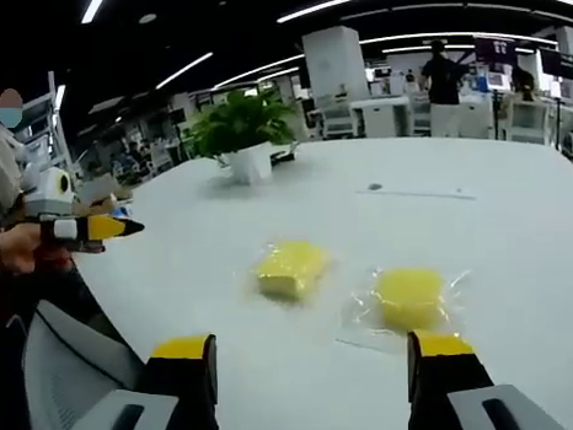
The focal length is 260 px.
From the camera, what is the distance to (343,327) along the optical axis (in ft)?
0.95

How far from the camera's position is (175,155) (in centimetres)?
552.9

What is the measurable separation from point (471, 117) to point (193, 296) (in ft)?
10.44

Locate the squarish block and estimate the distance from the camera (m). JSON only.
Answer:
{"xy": [290, 269], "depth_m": 0.355}

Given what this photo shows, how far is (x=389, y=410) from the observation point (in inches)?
6.95

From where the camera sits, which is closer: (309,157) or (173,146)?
(309,157)

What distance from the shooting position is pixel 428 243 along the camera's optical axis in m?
0.38

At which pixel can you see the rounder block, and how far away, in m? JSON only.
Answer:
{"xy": [410, 296], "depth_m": 0.253}

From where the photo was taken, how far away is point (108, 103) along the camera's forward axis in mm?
4638

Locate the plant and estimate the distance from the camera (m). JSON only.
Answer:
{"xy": [242, 130], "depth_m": 0.789}

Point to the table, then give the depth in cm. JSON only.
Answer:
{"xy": [533, 252], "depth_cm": 26.9}

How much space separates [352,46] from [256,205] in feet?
18.22

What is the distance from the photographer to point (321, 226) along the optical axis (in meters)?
0.52

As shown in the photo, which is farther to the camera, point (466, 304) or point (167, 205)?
point (167, 205)

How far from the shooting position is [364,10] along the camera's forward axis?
387.7 centimetres

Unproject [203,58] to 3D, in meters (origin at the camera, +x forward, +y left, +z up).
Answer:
(4.723, 1.879, 3.402)

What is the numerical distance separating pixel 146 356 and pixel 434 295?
1.301 feet

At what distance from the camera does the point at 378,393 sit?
0.20m

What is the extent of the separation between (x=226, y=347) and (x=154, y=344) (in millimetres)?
131

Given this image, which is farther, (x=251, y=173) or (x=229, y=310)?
(x=251, y=173)

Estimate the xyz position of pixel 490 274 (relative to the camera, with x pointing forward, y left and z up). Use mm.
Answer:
(275, -283, -83)
